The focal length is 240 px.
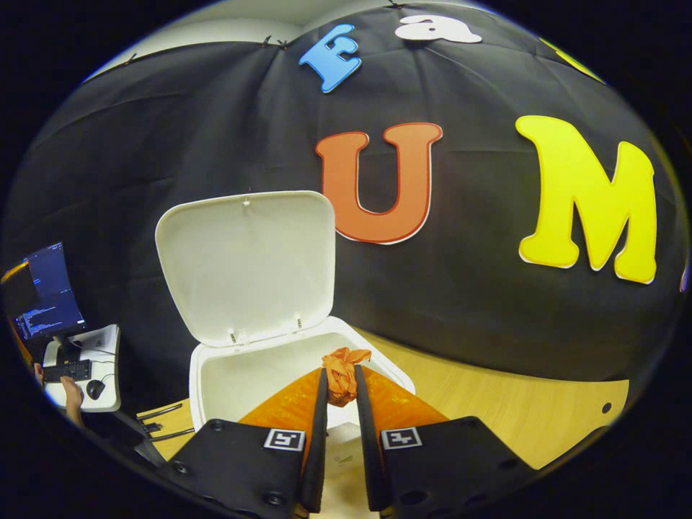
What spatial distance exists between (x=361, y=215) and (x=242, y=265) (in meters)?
0.32

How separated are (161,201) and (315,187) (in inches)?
22.64

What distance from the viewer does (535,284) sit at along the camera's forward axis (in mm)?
309

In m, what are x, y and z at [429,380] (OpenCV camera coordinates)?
(0.222, 0.361, 0.497)

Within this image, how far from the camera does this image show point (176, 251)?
20.3 centimetres

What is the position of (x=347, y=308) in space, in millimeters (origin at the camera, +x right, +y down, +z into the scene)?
(3, 142, 578)

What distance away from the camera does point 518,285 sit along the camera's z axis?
1.088 feet

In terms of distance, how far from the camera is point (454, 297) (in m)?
0.41

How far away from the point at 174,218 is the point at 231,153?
66.1 cm

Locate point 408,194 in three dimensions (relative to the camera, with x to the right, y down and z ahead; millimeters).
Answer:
(124, -148, 427)

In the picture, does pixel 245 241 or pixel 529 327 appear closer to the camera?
pixel 245 241

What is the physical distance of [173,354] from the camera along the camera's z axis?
0.65 meters

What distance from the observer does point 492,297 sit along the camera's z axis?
0.37 m

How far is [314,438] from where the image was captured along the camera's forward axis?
0.06 m

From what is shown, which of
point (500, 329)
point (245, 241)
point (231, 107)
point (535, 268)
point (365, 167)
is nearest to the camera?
point (245, 241)

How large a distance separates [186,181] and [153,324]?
0.62 metres

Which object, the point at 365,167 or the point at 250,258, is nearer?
the point at 250,258

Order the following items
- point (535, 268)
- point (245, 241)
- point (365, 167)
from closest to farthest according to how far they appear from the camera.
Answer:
point (245, 241) → point (535, 268) → point (365, 167)

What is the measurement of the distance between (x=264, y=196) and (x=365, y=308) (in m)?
0.40

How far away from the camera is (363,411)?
8.3 cm

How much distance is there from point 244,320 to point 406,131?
1.560ft

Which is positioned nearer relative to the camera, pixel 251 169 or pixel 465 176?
pixel 465 176

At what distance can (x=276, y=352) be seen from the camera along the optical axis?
302mm
